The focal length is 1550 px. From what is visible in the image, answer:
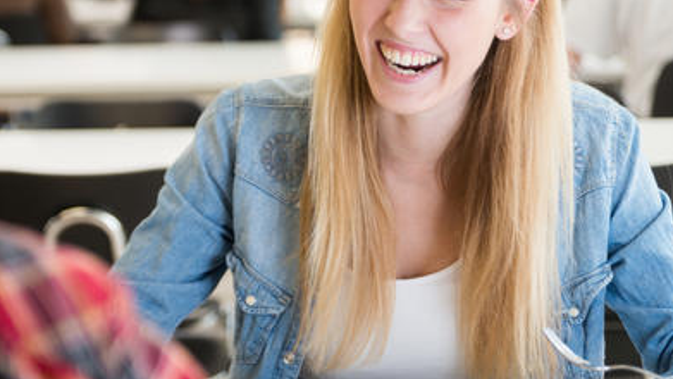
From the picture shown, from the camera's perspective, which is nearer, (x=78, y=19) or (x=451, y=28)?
(x=451, y=28)

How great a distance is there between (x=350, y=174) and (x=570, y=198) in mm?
253

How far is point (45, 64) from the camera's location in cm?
464

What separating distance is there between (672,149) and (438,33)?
130 cm

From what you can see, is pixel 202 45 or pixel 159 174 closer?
pixel 159 174

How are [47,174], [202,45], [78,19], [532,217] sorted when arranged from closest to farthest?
1. [532,217]
2. [47,174]
3. [202,45]
4. [78,19]

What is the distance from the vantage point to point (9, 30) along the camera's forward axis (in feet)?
20.2

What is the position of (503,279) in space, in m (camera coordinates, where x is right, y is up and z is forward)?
(0.19, -0.10, 1.75)

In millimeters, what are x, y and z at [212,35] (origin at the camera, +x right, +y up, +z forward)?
(-452, 563, 5652)

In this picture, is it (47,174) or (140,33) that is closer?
(47,174)

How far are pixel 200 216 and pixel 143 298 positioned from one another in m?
0.12

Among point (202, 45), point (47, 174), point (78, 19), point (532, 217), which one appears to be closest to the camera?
point (532, 217)

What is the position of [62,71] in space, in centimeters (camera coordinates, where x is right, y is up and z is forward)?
(-79, 34, 442)

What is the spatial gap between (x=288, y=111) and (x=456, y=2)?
0.79 feet

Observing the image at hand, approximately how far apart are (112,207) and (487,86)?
82 centimetres

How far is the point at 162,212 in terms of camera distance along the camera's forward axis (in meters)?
1.82

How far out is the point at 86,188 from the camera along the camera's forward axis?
8.14 ft

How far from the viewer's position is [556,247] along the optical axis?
179cm

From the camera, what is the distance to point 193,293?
1820 mm

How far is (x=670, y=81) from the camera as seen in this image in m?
3.82

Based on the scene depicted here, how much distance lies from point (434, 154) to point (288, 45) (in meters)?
3.36

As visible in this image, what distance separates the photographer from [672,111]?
3.84 m

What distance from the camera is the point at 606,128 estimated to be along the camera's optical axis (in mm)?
1841
